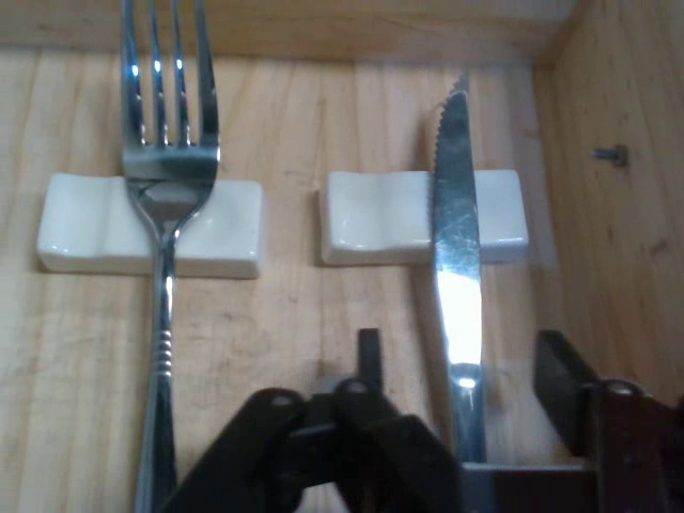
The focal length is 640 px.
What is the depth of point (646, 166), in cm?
21.1
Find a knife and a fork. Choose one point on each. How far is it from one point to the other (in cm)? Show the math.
Knife: at (457, 245), depth ≈ 23.4 cm
Fork: at (166, 213), depth ≈ 22.4 cm
Difference in the image plane ≈ 10.3 cm
Depth difference = 23.4 − 22.4 = 1.0 cm
Total distance = √(difference in the image plane² + depth difference²) = √(10.3² + 1.0²) = 10.3 cm
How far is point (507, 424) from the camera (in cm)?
22.8
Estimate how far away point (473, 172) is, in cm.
24.4
